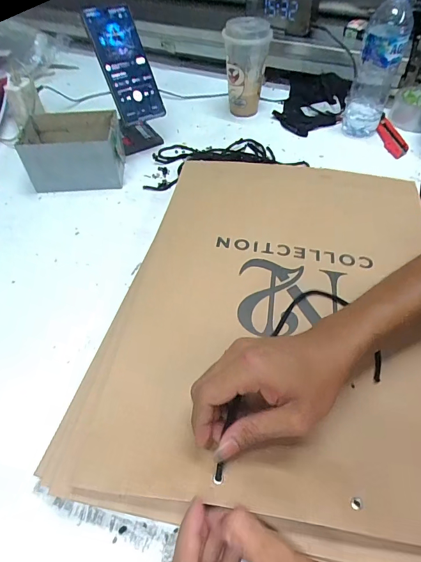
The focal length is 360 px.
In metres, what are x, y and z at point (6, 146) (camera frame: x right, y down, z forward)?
(-0.378, -0.248, 0.674)

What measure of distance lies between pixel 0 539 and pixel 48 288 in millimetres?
263

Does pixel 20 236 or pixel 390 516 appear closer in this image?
pixel 390 516

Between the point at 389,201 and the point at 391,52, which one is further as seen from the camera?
the point at 391,52

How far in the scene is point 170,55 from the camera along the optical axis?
2.873 feet

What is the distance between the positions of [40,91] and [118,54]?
0.235m

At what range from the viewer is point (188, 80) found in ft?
2.946

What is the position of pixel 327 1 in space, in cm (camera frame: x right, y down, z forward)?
(23.4, -55.8, 72.1)

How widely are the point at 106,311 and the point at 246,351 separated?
232 mm

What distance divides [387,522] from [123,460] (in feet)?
0.666

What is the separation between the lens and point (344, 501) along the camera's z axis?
0.264m

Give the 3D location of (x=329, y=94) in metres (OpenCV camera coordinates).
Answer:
(0.234, -0.363, 0.702)

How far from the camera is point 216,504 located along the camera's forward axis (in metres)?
0.258

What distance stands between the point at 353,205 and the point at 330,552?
37.2 centimetres

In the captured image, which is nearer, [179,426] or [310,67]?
[179,426]

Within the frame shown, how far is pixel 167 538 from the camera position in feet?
0.956

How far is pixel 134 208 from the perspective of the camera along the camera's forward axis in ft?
1.804

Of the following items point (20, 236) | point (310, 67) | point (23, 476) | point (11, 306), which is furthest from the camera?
point (310, 67)

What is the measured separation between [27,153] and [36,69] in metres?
0.456

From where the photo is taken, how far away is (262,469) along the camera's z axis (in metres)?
0.279

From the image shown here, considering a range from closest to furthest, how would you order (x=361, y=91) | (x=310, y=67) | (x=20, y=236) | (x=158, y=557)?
(x=158, y=557) < (x=20, y=236) < (x=361, y=91) < (x=310, y=67)

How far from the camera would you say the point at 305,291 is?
38.9cm

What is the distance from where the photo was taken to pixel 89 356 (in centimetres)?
39.5
